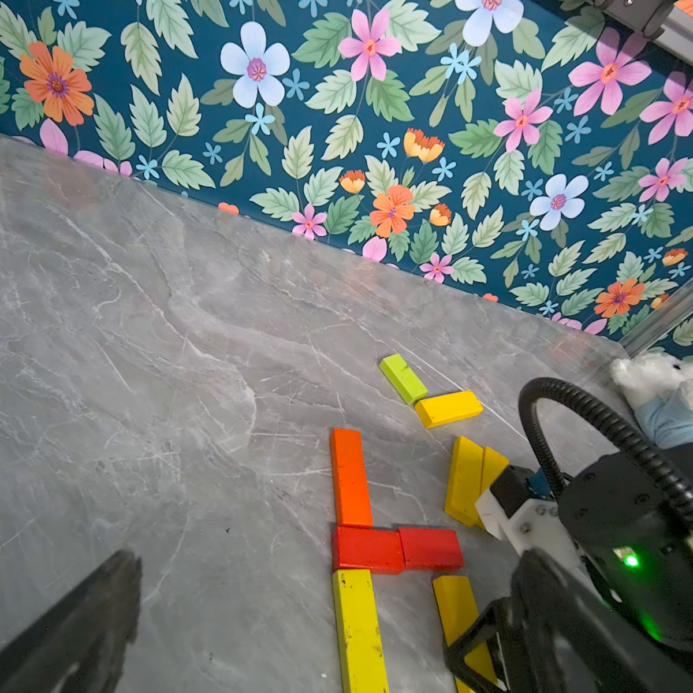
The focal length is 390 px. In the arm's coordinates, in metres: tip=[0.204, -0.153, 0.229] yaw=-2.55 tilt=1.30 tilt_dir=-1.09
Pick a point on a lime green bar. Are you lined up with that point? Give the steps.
Lime green bar: pixel (410, 388)
Where the gripper would land if lowered straight down: below the picture
Offset right in the picture ≈ 0.177 m
Offset up in the picture ≈ 0.273 m
Picture right, in the arm's axes = (cos(yaw), sin(yaw)) = (cos(-2.55), sin(-2.55)) = (-0.830, -0.558)
Picture up, in the arm's axes = (-sin(yaw), cos(yaw)) = (0.558, -0.830)
Move = offset right * picture right + offset up * picture up = 0.177 * (-0.830, -0.558) + 0.273 * (0.558, -0.830) = (0.005, -0.325) m
Goal = tip + move = (0.204, -0.153) + (0.005, -0.325) = (0.209, -0.478) m
Distance to move = sqrt(0.005^2 + (-0.325)^2) = 0.325 m
Lined up (within 0.02 m)? 0.325 >= 0.02, so no
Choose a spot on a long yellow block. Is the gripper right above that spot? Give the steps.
Long yellow block: pixel (352, 585)
Where the gripper would land if lowered straight down: below the picture
Offset right in the picture ≈ 0.096 m
Offset up in the picture ≈ 0.064 m
Picture right, in the arm's axes = (cos(yaw), sin(yaw)) = (cos(-2.55), sin(-2.55)) = (-0.830, -0.558)
Picture up, in the arm's axes = (-sin(yaw), cos(yaw)) = (0.558, -0.830)
Move = offset right * picture right + offset up * picture up = 0.096 * (-0.830, -0.558) + 0.064 * (0.558, -0.830) = (-0.044, -0.107) m
Goal = tip + move = (0.204, -0.153) + (-0.044, -0.107) = (0.160, -0.260) m
Distance to move = sqrt((-0.044)^2 + (-0.107)^2) = 0.116 m
Lined up (within 0.02 m)? 0.116 >= 0.02, so no
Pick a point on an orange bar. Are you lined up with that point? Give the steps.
Orange bar: pixel (349, 468)
Where the gripper would land if lowered straight down: below the picture
Offset right in the picture ≈ 0.095 m
Offset up in the picture ≈ 0.157 m
Picture right, in the arm's axes = (cos(yaw), sin(yaw)) = (cos(-2.55), sin(-2.55)) = (-0.830, -0.558)
Picture up, in the arm's axes = (-sin(yaw), cos(yaw)) = (0.558, -0.830)
Move = offset right * picture right + offset up * picture up = 0.095 * (-0.830, -0.558) + 0.157 * (0.558, -0.830) = (0.009, -0.183) m
Goal = tip + move = (0.204, -0.153) + (0.009, -0.183) = (0.213, -0.336) m
Distance to move = sqrt(0.009^2 + (-0.183)^2) = 0.183 m
Lined up (within 0.02 m)? 0.183 >= 0.02, so no
